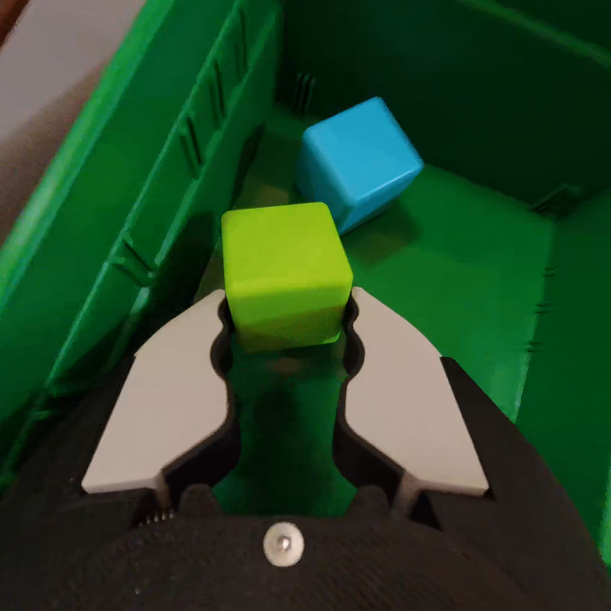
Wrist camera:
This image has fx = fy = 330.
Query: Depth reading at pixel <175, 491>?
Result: 2.5 inches.
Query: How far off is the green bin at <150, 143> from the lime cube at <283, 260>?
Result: 2.0 inches.
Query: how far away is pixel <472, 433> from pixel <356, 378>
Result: 1.1 inches.
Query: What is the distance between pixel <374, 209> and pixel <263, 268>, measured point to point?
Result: 3.6 inches.
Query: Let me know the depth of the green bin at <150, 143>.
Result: 3.7 inches.
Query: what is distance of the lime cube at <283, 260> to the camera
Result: 4.3 inches.
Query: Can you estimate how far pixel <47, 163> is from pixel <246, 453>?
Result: 7.3 inches.
